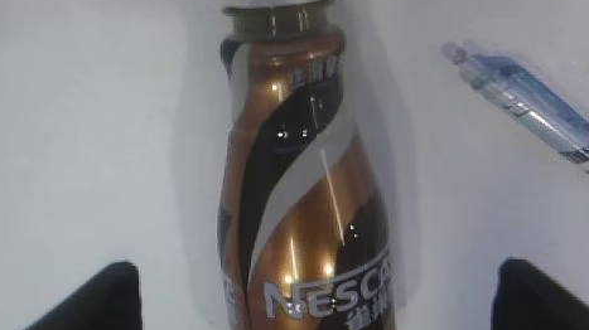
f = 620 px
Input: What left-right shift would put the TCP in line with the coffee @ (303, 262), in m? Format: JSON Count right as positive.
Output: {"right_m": -0.004}
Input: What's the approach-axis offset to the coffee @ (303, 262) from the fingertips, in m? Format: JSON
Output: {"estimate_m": 0.055}
